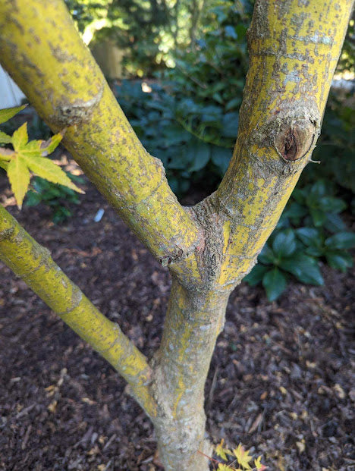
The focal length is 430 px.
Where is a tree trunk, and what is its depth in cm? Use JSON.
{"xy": [185, 375], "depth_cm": 51.9}
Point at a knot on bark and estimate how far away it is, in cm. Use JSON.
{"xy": [294, 139], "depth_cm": 33.7}
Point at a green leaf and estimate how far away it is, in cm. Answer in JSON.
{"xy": [49, 171], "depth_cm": 30.0}
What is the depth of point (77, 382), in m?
0.74
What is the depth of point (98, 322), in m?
0.48
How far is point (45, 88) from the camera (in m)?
0.29
